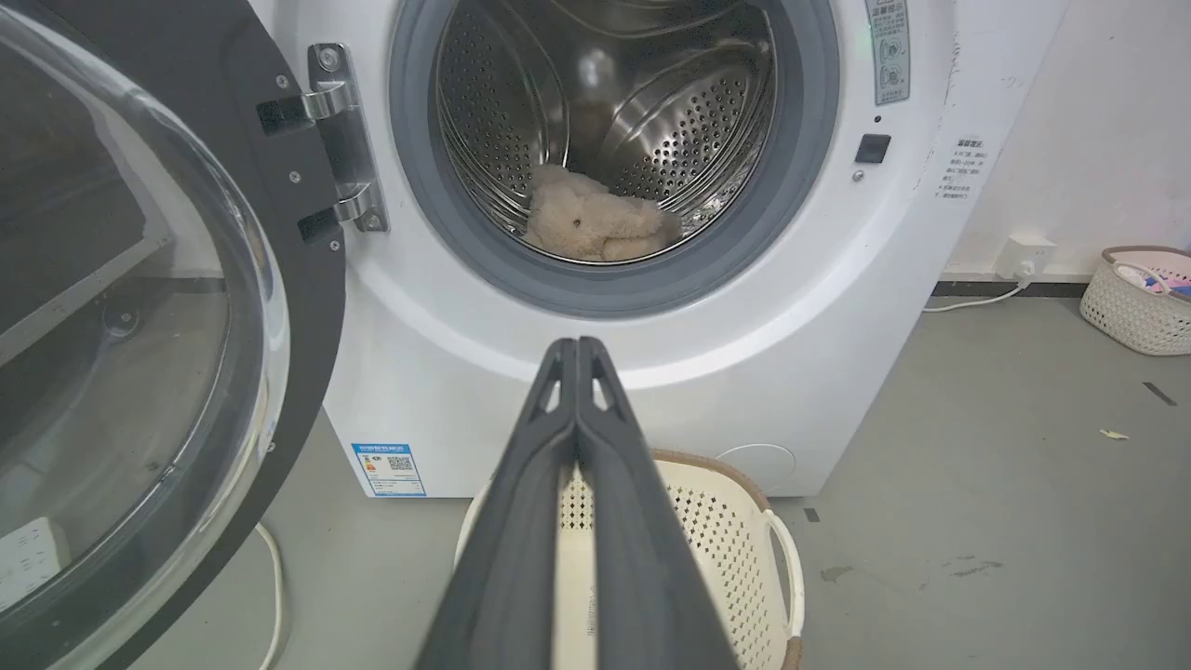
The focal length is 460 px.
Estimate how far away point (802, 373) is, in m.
0.47
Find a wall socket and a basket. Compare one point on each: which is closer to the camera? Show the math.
Wall socket: pixel (1027, 247), depth ≈ 96.0 cm
Basket: pixel (729, 519), depth ≈ 51.0 cm
Compare the depths: 51.0 < 96.0
Closer: basket
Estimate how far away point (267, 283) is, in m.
0.24
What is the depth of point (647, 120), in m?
0.68
